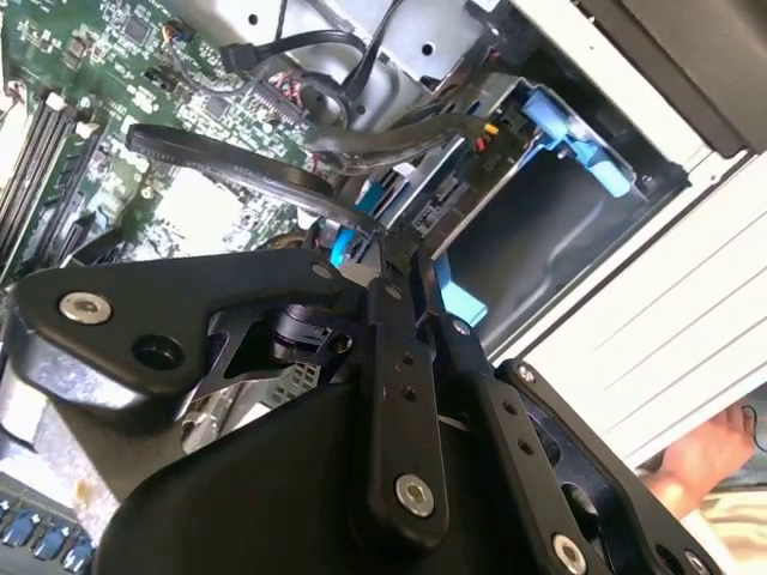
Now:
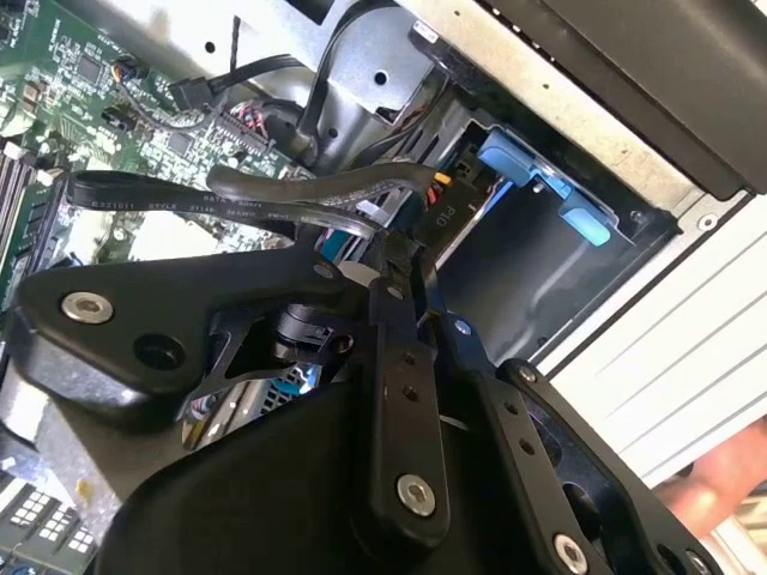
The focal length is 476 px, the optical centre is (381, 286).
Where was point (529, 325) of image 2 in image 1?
[545, 278]
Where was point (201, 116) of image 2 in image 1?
[240, 83]
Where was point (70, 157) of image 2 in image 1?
[107, 113]
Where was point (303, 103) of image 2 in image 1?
[340, 76]
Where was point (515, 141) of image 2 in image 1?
[555, 100]
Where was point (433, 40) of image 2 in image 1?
[490, 8]
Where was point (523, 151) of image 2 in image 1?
[560, 110]
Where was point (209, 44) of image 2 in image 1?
[252, 17]
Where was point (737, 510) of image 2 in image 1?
[701, 505]
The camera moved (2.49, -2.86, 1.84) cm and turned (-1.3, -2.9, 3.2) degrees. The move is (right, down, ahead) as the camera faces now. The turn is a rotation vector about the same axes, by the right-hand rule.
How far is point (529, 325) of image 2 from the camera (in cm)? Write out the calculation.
Match in image 1: (545, 278)
Lens distortion: small
With the camera's turn undone = (545, 278) rotated by (1.3, 2.9, -3.2) degrees = (572, 257)
Disparity in y = 257 - 325 = -68 px
Pixels from centre = 257 - 286 = -29 px
Depth = (focal length · move down - pixels from centre · move ahead) / disparity = (476 · (-2.86) - (-29) · 1.84) / (-68) = (-1361.36 - (-53.36)) / (-68) = -1308 / (-68) = 19.2 cm
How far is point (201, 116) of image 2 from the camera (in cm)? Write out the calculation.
Match in image 1: (240, 83)
Lens distortion: small
With the camera's turn undone = (240, 83) rotated by (1.3, 2.9, -3.2) degrees = (253, 81)
Disparity in x = 253 - 201 = 52 px
Pixels from centre = 253 - 381 = -128 px
Depth = (focal length · move right - pixels from centre · move ahead) / disparity = (476 · 2.49 - (-128) · 1.84) / 52 = (1185.24 - (-235.52)) / 52 = 1420.76 / 52 = 27.3 cm
